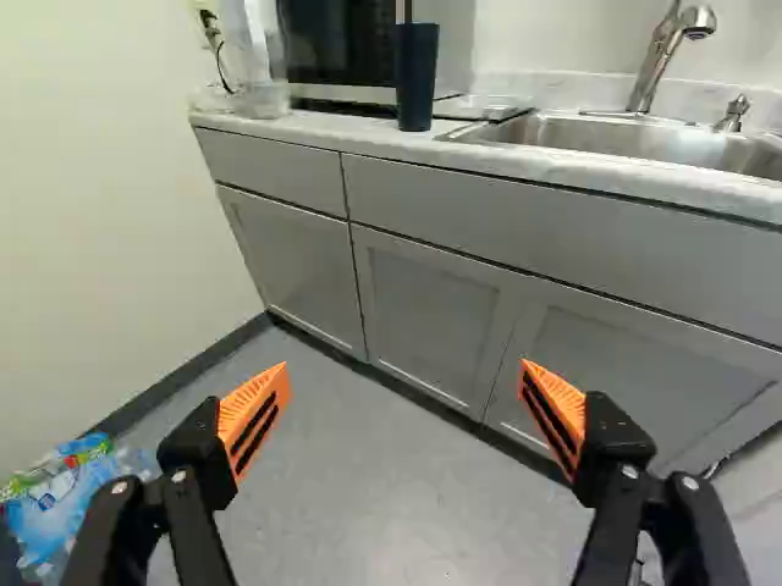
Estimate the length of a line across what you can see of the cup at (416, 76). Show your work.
Actual size ≈ 7.7 cm
Endpoints: (394, 75), (435, 78)
Apparent size = √((435 - 394)² + (78 - 75)²) = 41 px
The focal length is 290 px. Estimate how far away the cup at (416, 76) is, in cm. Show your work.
Depth = focal length · actual size / apparent size = 290 · 7.7 / 41 = 54.5 cm
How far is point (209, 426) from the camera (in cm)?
11.6
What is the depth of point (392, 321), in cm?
85.4
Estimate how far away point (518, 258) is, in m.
0.55
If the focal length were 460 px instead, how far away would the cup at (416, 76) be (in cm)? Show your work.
Depth = focal length · actual size / apparent size = 460 · 7.7 / 41 = 86.4 cm
